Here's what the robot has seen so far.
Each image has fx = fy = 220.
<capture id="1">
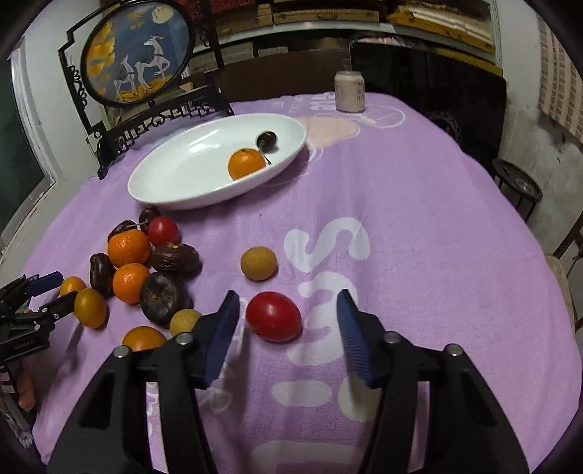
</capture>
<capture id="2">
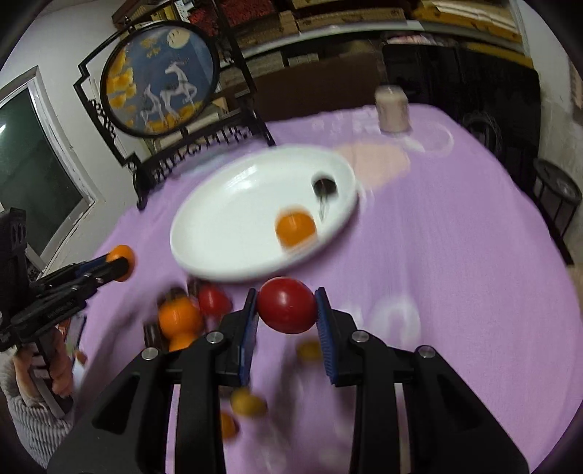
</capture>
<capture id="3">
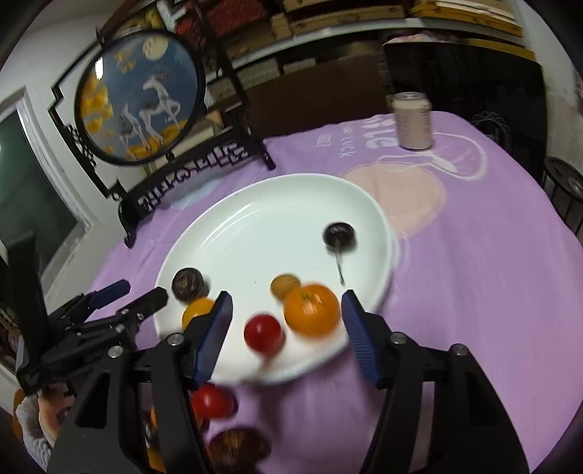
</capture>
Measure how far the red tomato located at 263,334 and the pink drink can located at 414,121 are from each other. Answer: about 34.4 centimetres
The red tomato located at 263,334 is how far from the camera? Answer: about 15.1 centimetres
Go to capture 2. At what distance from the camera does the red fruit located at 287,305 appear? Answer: about 10.4 centimetres
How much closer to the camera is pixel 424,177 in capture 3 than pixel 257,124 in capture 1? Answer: 9.5 centimetres
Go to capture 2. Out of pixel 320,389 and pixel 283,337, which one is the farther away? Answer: pixel 283,337
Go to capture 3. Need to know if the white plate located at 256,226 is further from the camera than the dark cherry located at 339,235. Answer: yep
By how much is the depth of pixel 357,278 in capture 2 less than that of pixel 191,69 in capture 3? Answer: 11.4 centimetres
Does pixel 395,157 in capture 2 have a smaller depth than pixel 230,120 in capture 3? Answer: yep
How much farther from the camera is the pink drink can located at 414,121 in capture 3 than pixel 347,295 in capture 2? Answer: 8.1 centimetres
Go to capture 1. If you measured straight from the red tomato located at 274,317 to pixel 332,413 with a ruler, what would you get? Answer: about 6.4 centimetres
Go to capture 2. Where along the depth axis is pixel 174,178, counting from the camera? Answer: about 54.4 centimetres
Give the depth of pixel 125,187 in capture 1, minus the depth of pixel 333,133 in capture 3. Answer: -12.9 centimetres
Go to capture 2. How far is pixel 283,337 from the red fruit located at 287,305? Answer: about 9.1 centimetres
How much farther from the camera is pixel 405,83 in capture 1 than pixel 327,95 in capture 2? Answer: 111.4 centimetres
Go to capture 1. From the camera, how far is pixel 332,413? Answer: about 8.8 centimetres
